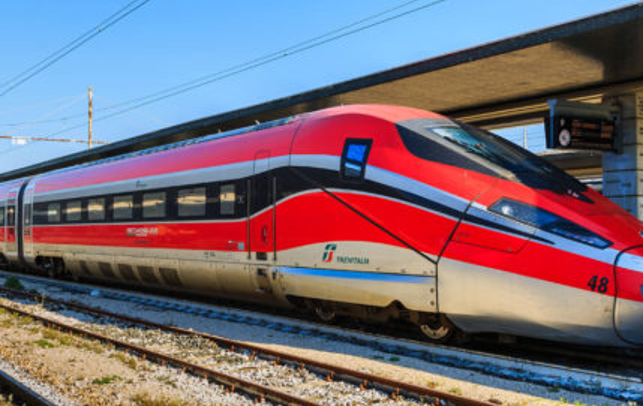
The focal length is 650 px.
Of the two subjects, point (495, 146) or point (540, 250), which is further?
point (495, 146)

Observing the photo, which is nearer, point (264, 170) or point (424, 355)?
point (424, 355)

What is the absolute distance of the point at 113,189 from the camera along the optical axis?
1345 centimetres

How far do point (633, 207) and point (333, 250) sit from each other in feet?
21.9

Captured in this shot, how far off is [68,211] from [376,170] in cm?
1002

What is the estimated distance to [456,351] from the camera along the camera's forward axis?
7463 millimetres

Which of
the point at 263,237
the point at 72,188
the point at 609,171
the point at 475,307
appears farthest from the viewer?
the point at 72,188

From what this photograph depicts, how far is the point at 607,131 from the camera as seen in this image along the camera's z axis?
38.8 feet

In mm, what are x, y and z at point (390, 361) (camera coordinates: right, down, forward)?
(757, 1754, 7216)

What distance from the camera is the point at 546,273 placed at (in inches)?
261

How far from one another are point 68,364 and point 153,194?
16.7ft

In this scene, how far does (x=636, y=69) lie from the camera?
1083cm

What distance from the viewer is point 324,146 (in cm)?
862

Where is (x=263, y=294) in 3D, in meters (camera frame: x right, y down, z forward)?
(-0.88, 1.36, 9.67)

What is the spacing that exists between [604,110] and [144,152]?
8850mm

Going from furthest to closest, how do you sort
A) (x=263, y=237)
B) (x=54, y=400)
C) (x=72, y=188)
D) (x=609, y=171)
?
(x=72, y=188) > (x=609, y=171) > (x=263, y=237) > (x=54, y=400)

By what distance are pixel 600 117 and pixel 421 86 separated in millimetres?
3190

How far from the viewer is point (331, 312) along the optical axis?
9.28m

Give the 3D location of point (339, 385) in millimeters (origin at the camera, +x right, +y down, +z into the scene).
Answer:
(171, 1762, 6280)

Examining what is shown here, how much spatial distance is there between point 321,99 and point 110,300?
5.94 metres

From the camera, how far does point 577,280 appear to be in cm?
649

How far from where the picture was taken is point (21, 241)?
17943mm

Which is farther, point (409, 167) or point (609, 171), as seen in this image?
point (609, 171)
